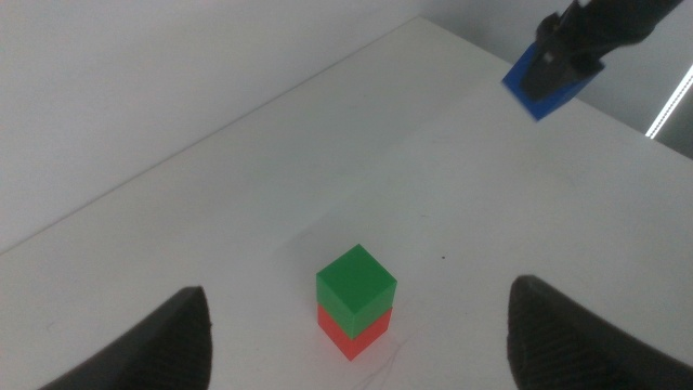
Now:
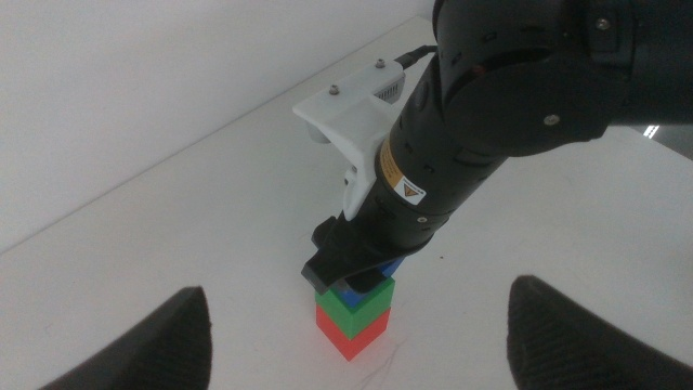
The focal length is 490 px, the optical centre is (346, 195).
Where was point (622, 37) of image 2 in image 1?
moved
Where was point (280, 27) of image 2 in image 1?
[282, 26]
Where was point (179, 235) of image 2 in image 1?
[180, 234]
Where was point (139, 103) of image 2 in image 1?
[140, 102]
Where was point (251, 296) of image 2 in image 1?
[253, 295]
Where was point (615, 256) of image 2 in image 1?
[617, 256]
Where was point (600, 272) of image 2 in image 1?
[602, 272]
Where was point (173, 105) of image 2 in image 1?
[175, 104]
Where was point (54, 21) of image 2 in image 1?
[56, 19]
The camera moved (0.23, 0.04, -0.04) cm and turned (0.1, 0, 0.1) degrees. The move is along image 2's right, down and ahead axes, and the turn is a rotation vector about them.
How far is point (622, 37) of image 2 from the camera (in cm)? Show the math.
Match in image 1: it moved, so can't triangulate
Depth ≈ 17.4 cm
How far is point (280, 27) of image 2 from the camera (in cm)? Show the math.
Match in image 1: (282, 26)
Lens distortion: small
Corrected for the turn = (282, 26) rotated by (-0.1, 0, -0.1) degrees = (282, 27)
Shift in x = 282 − 280 = 2 px, too small to triangulate
Depth ≈ 67.3 cm
